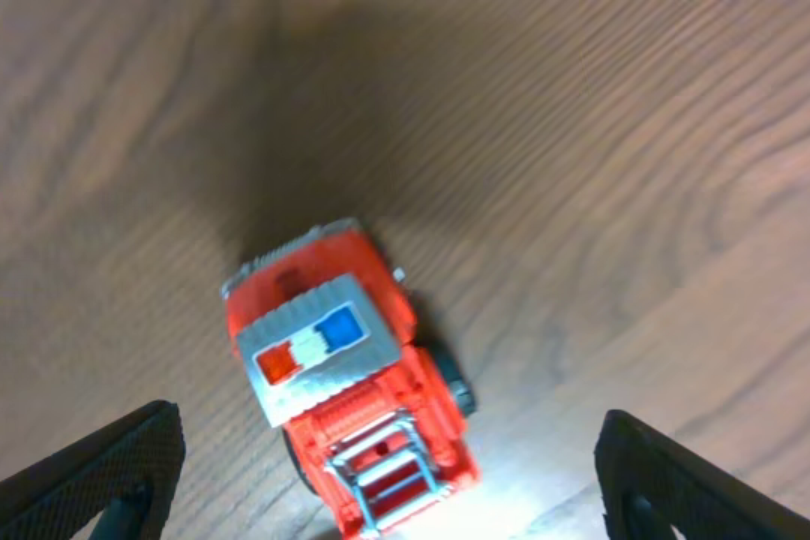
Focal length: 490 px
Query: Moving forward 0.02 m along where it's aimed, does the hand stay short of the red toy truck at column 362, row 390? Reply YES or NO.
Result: YES
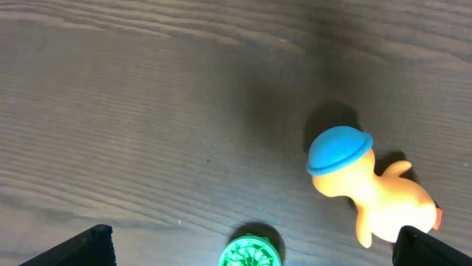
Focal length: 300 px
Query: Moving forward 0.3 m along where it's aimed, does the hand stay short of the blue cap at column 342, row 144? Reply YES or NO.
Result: NO
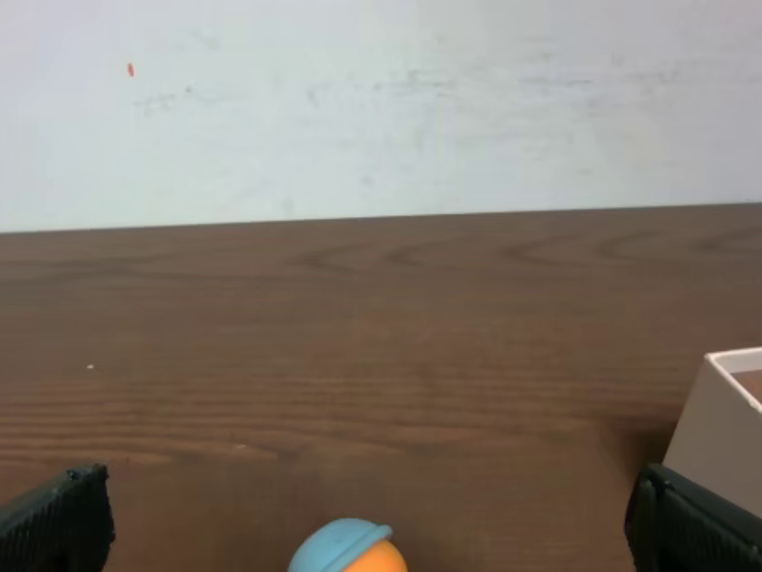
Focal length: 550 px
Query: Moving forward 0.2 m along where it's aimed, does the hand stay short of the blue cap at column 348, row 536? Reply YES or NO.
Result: NO
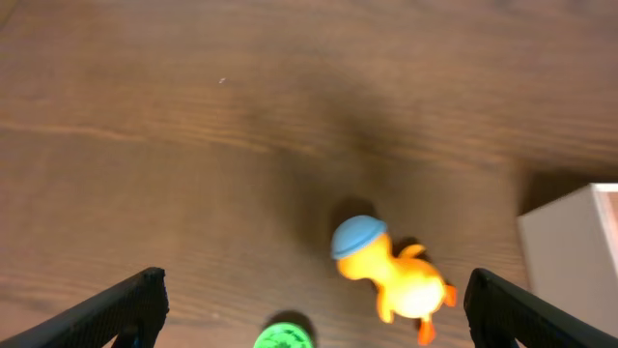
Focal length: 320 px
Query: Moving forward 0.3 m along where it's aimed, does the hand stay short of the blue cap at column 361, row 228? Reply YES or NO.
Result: NO
